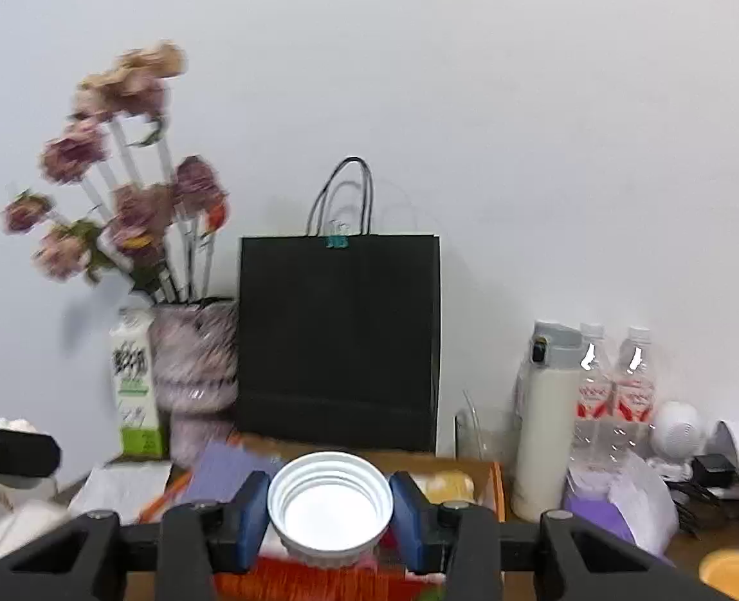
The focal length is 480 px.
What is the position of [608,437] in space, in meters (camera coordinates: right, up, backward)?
(0.318, -0.168, -0.555)

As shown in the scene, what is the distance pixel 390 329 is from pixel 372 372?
5.5 cm

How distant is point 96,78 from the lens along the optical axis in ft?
1.573

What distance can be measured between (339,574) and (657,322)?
1.706ft

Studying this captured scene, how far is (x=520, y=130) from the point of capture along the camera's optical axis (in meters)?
0.587

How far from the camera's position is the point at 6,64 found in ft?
2.549

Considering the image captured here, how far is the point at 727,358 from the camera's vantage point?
0.547m

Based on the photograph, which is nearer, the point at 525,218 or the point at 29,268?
the point at 525,218

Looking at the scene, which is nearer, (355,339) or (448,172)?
(355,339)

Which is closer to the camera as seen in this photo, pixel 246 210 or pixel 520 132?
pixel 520 132

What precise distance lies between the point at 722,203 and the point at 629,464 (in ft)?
1.331

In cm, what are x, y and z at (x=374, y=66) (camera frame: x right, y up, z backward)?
(1.2, 33.1, -61.9)

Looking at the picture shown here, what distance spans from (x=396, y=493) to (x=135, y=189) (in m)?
0.500

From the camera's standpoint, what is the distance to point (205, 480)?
0.458 meters

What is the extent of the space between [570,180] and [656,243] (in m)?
0.144

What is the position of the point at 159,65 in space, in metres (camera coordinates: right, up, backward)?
(-0.198, 0.239, -0.400)

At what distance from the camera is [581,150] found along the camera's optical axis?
57.2cm

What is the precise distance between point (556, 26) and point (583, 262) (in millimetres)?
336

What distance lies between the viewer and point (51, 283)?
2.609 ft

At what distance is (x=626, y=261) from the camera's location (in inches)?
22.58

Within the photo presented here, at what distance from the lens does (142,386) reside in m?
0.647
